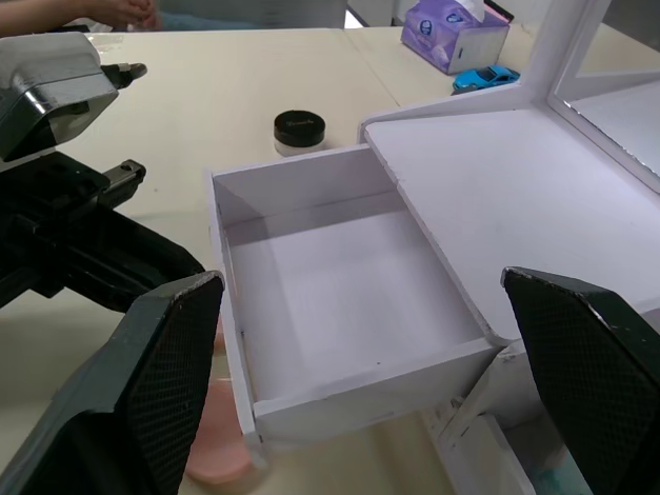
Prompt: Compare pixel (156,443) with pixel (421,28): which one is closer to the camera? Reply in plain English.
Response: Pixel (156,443) is nearer the lens.

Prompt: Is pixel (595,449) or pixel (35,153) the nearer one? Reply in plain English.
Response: Pixel (595,449) is closer to the camera.

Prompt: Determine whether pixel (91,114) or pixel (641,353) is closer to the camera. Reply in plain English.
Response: Going with pixel (641,353).

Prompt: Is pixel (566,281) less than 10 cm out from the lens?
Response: yes

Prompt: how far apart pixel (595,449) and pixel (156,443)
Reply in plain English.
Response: Just about 7.3 cm.

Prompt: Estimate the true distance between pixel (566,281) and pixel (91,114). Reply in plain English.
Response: I'd say 17.1 cm.

